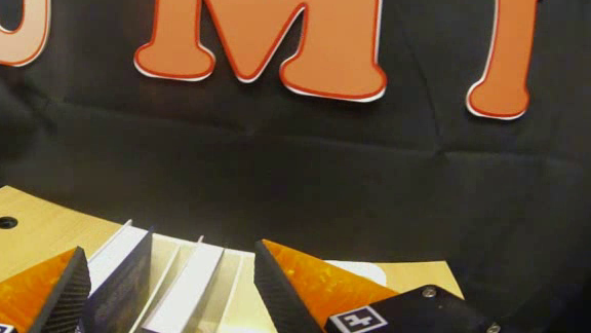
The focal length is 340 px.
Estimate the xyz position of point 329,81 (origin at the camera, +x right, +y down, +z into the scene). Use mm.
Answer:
(53, -129, 453)

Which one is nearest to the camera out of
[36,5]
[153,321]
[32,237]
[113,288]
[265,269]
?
[265,269]

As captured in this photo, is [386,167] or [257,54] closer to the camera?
[257,54]

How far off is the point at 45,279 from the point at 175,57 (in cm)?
40.9

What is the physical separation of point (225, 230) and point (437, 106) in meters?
0.454

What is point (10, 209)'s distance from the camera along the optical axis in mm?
541

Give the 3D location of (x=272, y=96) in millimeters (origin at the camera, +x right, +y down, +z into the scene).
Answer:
(-31, -113, 467)

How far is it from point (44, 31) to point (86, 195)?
1.301ft

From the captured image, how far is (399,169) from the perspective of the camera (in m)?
0.554

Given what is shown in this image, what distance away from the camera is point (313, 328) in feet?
0.308

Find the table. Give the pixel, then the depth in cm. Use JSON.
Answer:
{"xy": [33, 238], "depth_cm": 49.3}

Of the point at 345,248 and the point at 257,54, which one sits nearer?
the point at 257,54

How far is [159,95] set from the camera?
45.9 centimetres

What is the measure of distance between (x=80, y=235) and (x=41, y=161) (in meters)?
0.200

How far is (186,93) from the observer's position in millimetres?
459

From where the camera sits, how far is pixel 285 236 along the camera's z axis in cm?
64.3

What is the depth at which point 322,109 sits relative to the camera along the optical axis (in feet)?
1.581

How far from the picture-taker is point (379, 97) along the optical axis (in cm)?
47.4
